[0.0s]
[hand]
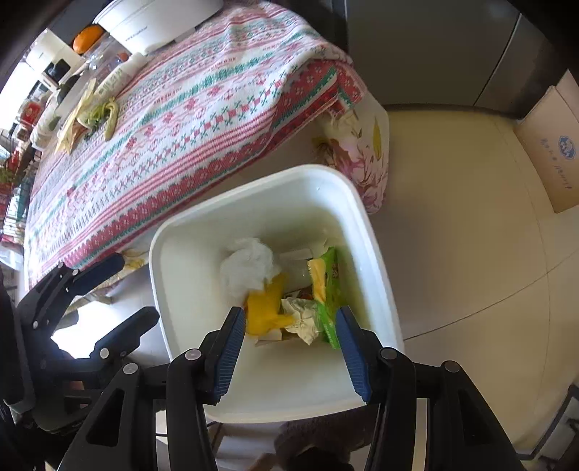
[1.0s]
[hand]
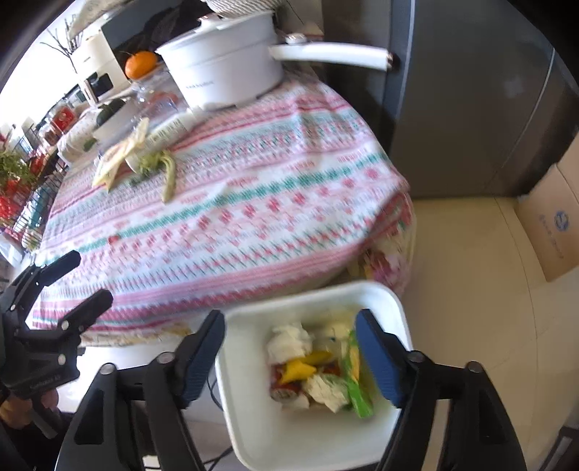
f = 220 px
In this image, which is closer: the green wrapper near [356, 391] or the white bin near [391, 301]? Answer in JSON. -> {"answer": "white bin"}
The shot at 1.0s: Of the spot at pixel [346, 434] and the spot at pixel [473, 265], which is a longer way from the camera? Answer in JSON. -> {"answer": "spot at pixel [473, 265]"}
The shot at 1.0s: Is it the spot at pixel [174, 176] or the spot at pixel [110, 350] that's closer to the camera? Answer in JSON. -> {"answer": "spot at pixel [174, 176]"}
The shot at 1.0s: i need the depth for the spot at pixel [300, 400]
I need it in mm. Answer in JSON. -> {"answer_mm": 337}
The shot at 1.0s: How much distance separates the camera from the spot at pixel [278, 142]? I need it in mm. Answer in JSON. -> {"answer_mm": 283}
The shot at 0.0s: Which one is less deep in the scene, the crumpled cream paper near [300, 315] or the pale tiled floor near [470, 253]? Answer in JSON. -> {"answer": "crumpled cream paper"}
